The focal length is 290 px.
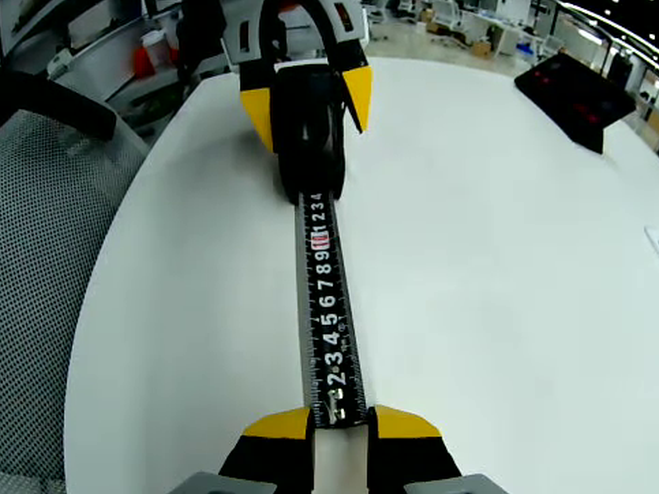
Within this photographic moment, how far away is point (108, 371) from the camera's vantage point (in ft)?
0.419

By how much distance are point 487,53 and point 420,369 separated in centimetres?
434.5

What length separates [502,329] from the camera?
136 millimetres

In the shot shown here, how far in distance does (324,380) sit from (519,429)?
10.6cm

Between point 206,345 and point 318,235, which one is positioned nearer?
point 206,345

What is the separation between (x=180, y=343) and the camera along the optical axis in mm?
141

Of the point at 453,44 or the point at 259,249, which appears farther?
the point at 453,44

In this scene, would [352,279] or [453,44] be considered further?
[453,44]

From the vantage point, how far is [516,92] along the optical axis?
359mm

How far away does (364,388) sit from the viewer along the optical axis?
4.90 inches

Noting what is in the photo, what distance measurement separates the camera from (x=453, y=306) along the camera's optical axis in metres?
0.147

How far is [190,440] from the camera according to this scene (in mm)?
109

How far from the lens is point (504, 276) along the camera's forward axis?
15.6 centimetres

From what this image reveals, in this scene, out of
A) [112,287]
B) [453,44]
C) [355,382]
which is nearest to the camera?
[355,382]

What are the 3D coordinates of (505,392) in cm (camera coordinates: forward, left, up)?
(11.5, -9.1, -7.4)

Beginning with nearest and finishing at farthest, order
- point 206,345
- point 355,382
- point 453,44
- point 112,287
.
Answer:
1. point 355,382
2. point 206,345
3. point 112,287
4. point 453,44

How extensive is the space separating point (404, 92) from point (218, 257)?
29.6cm

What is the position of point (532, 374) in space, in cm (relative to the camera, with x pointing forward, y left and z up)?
(11.8, -11.1, -6.8)

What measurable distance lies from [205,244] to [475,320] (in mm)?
173

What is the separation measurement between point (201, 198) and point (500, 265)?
0.219 meters

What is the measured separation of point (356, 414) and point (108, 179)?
0.325 metres

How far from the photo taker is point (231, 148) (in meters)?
0.250

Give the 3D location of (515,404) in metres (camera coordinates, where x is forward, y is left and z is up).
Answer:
(0.110, -0.096, -0.080)
